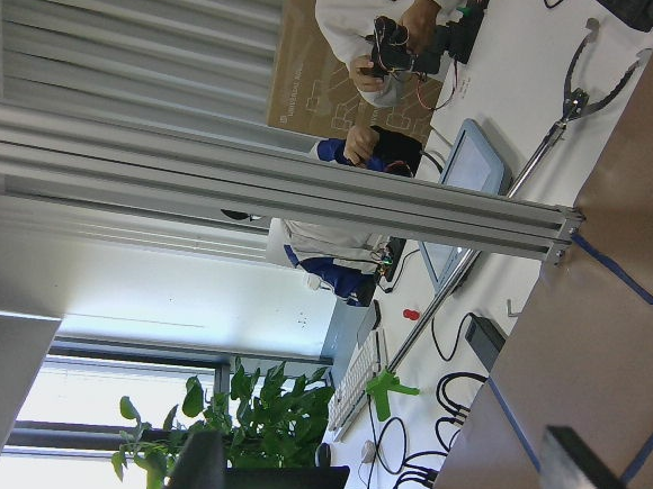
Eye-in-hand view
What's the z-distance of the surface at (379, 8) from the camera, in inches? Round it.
Its depth is about 55 in.
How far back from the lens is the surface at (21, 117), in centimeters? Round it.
Depth: 46 cm.
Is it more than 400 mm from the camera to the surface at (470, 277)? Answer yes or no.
Yes.
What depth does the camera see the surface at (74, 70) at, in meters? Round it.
3.12 m.
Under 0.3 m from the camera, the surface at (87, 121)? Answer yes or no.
No.
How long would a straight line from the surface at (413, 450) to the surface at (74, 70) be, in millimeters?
~3017 mm
